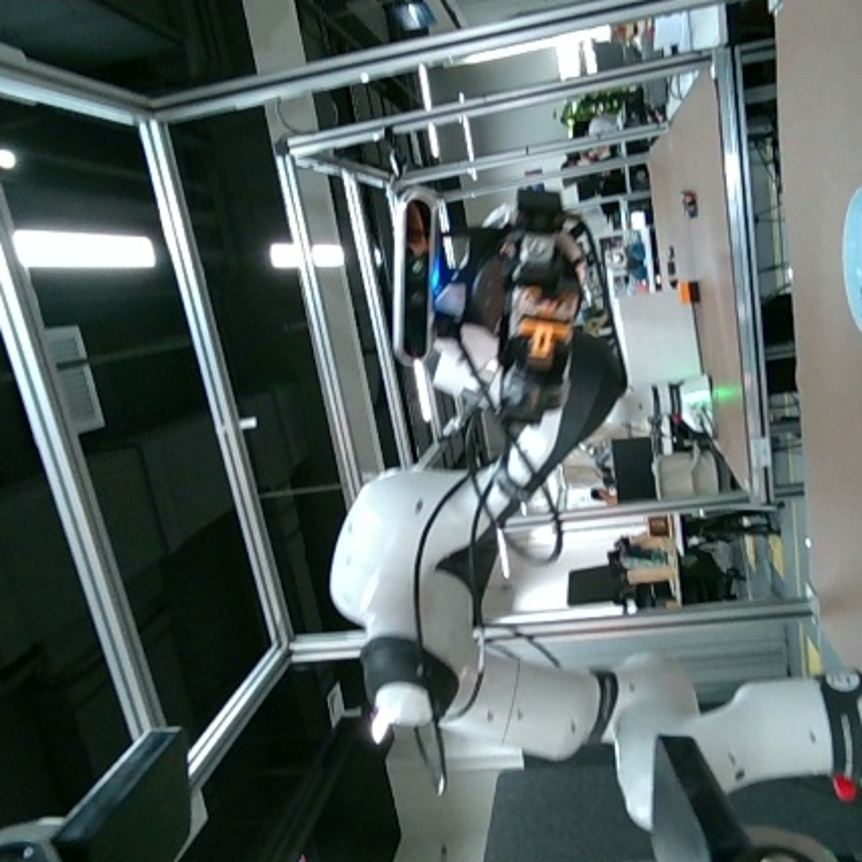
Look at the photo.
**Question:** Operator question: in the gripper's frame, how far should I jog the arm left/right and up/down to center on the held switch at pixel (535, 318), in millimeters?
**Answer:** right 51 millimeters, up 116 millimeters

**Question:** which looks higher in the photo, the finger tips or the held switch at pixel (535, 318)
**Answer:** the held switch at pixel (535, 318)

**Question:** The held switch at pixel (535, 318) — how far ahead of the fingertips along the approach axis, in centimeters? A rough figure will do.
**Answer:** 38 centimeters

